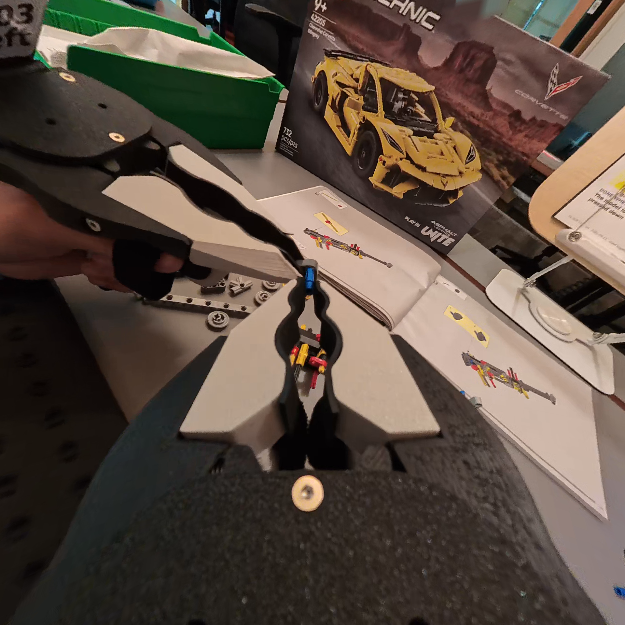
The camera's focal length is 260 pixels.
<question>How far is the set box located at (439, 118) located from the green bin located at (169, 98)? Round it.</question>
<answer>37 cm.</answer>
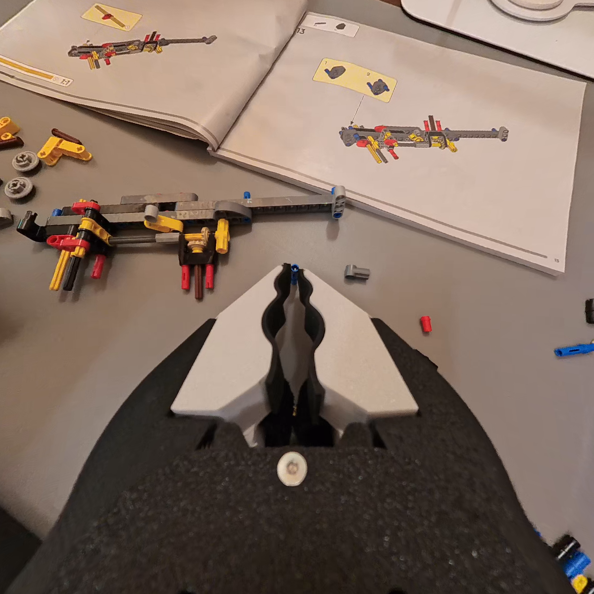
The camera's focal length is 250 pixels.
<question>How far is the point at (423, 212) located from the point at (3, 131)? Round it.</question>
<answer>33 cm.</answer>
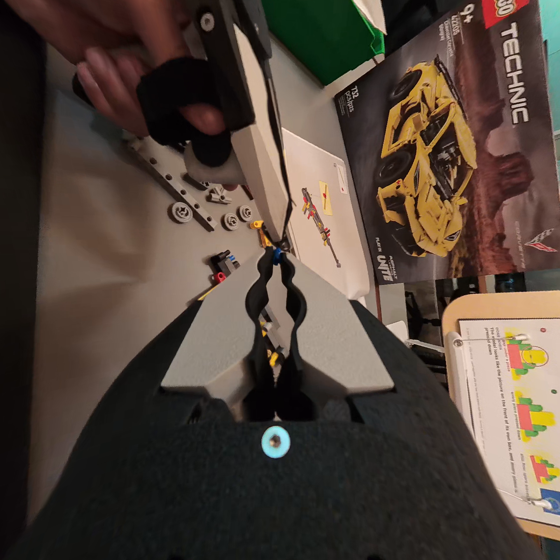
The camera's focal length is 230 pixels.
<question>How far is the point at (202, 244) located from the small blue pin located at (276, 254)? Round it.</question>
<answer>12 cm.</answer>
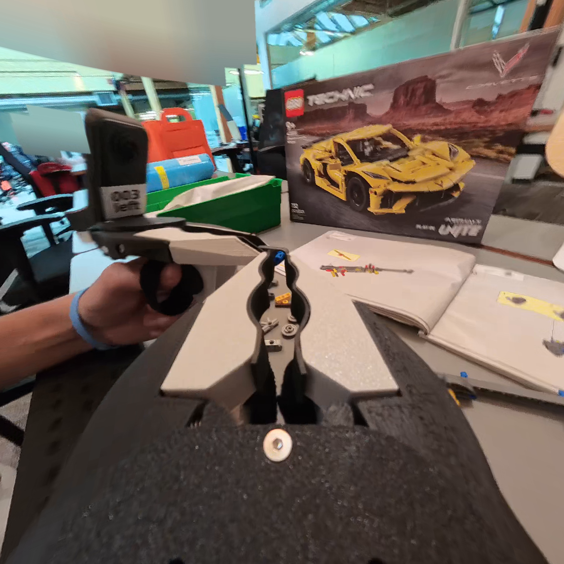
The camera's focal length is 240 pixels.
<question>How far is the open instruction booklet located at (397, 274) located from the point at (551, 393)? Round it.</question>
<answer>19 cm.</answer>
